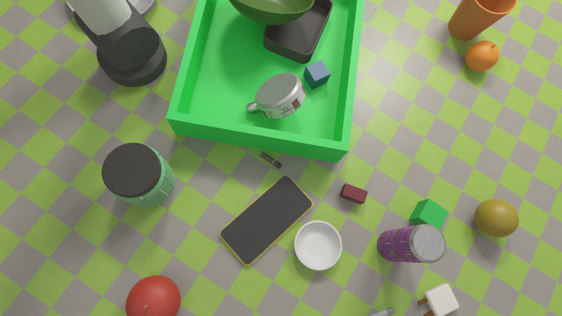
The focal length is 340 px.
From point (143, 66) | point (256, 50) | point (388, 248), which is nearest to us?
point (388, 248)

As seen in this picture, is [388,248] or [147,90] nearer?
[388,248]

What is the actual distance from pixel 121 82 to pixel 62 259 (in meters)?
0.314

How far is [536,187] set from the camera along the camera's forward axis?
0.656 m

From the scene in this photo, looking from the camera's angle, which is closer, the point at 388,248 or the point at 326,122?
the point at 388,248

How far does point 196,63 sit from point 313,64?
21.5 centimetres

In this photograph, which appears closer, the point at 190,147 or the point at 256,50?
the point at 190,147

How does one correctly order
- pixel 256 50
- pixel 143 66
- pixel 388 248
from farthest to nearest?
1. pixel 256 50
2. pixel 143 66
3. pixel 388 248

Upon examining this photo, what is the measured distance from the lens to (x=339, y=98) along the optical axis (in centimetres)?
65.6

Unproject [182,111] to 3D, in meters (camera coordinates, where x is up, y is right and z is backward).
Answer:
(0.079, -0.169, -0.591)

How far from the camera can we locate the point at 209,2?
0.645 meters

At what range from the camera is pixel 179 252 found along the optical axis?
0.566 meters

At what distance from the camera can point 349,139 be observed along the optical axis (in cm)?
56.7

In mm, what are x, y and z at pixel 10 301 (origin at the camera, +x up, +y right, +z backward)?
(-220, -413, -525)

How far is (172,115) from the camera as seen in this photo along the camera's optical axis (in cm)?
55.1

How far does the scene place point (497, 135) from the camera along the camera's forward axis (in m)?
0.680

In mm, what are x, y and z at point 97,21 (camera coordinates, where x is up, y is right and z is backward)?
(195, -262, -490)

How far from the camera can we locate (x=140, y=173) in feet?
1.630

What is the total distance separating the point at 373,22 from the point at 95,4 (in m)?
0.526

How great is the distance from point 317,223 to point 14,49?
2.101 ft

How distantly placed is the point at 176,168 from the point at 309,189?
23.8cm

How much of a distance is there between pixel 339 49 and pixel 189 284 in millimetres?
521

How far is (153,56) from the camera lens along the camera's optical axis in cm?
62.0
